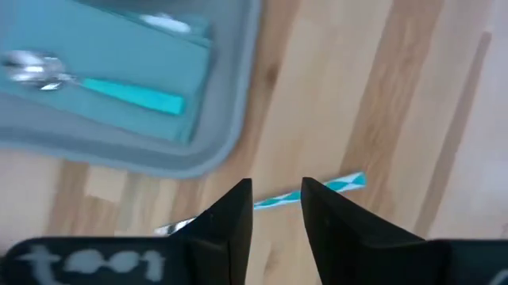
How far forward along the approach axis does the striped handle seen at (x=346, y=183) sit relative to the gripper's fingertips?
13.6 centimetres
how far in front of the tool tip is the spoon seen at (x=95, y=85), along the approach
17.0 centimetres
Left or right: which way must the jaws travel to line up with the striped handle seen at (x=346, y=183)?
right
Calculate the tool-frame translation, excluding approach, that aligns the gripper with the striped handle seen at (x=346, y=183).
right by 8.2 centimetres, down by 7.0 centimetres
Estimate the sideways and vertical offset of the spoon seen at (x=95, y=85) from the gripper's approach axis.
left by 17.6 centimetres, up by 2.3 centimetres
